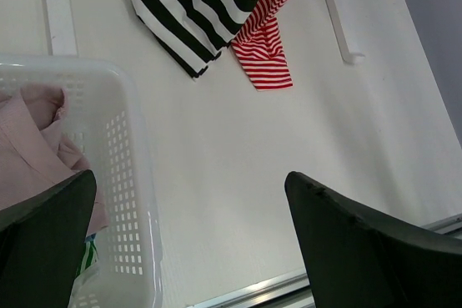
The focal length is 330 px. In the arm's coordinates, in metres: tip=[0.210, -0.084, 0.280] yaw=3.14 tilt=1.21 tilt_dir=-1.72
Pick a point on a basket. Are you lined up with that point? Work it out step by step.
Basket: pixel (104, 123)
Where the gripper would land if lowered vertically: (115, 211)
Gap right in the image ≈ -0.020 m
Gap up in the image ≈ 0.098 m
Image right, in the arm's axes = (cos(yaw), sin(yaw)) = (cos(3.14), sin(3.14)) = (-1.000, 0.002)
Image up, in the arm's axes = (-sin(yaw), cos(yaw)) = (-0.002, -1.000)
Move = gap right × image right + gap up × image up = -0.020 × (-1.000, 0.002) + 0.098 × (-0.002, -1.000) = (0.020, -0.098) m
Goal = tip + move = (0.210, -0.084) + (0.020, -0.098) = (0.230, -0.182) m
Distance to move = √(0.020² + (-0.098)²) = 0.100 m
Lined up (within 0.02 m)? 0.100 ≥ 0.02, so no
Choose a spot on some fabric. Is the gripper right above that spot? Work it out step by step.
Fabric: pixel (0, 148)
Where the gripper would land if lowered vertically: (115, 211)
Gap right in the image ≈ -0.105 m
Gap up in the image ≈ 0.038 m
Image right, in the arm's axes = (cos(yaw), sin(yaw)) = (cos(3.14), sin(3.14)) = (-1.000, 0.002)
Image up, in the arm's axes = (-sin(yaw), cos(yaw)) = (-0.002, -1.000)
Move = gap right × image right + gap up × image up = -0.105 × (-1.000, 0.002) + 0.038 × (-0.002, -1.000) = (0.105, -0.038) m
Goal = tip + move = (0.210, -0.084) + (0.105, -0.038) = (0.315, -0.122) m
Distance to move = √(0.105² + (-0.038)²) = 0.112 m
Lined up (within 0.02 m)? 0.112 ≥ 0.02, so no
